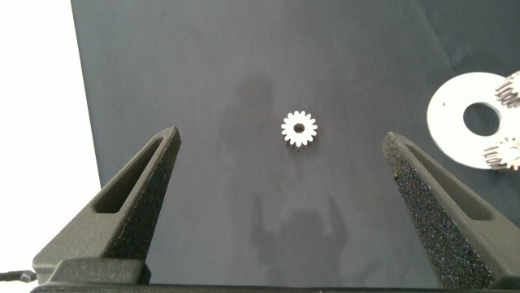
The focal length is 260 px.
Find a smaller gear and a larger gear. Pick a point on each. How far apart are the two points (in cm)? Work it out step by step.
Smaller gear: at (298, 126), depth ≈ 38.8 cm
Larger gear: at (508, 90), depth ≈ 36.1 cm
Gap across the image ≈ 29.0 cm
Depth gap = 38.8 − 36.1 = 2.7 cm
Straight-line distance = √(gap across the image² + depth gap²) = √(29.0² + 2.7²) = 29.1 cm
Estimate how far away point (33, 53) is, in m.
0.513
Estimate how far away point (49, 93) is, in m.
0.487
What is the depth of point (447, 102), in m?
0.384
